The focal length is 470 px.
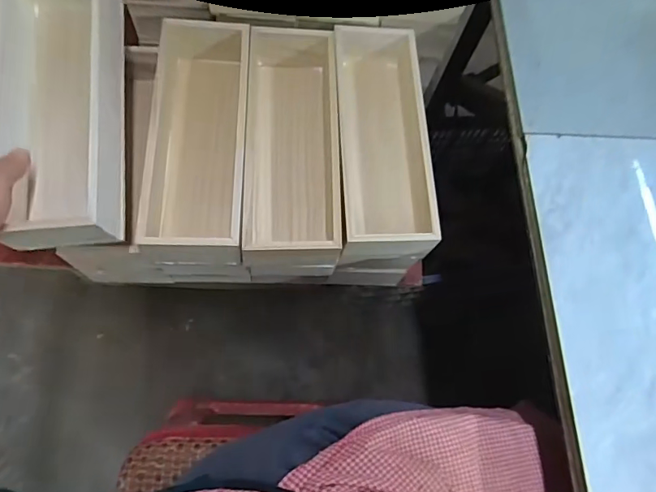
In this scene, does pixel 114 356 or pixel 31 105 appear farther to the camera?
pixel 114 356

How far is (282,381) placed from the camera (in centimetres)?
103.4

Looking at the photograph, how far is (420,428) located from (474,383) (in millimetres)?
605

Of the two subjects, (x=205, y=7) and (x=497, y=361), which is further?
(x=497, y=361)

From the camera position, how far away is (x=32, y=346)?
1011mm

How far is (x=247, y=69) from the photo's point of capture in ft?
1.78

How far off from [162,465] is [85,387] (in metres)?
0.59

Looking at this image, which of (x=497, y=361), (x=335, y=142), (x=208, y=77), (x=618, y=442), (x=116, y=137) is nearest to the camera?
(x=618, y=442)

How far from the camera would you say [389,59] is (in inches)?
25.21

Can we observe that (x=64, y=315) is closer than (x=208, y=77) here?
No

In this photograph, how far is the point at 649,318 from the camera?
0.44m

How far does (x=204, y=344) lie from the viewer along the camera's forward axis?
1036 mm

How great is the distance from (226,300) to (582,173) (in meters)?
0.77

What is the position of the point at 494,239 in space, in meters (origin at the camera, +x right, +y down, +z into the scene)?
(0.340, -0.012, 0.966)

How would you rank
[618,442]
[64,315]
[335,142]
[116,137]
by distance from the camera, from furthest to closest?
[64,315], [335,142], [116,137], [618,442]

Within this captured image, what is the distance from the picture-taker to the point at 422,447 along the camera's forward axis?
0.41 meters

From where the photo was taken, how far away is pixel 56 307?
102.7cm

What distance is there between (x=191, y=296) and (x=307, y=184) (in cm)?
57.6

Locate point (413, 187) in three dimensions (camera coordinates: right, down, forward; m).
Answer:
(0.105, -0.071, 0.580)

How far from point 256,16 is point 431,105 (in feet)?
1.78

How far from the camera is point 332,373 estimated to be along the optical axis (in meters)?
1.07

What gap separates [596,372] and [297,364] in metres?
0.71

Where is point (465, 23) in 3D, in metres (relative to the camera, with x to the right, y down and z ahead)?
(0.235, -0.379, 0.808)
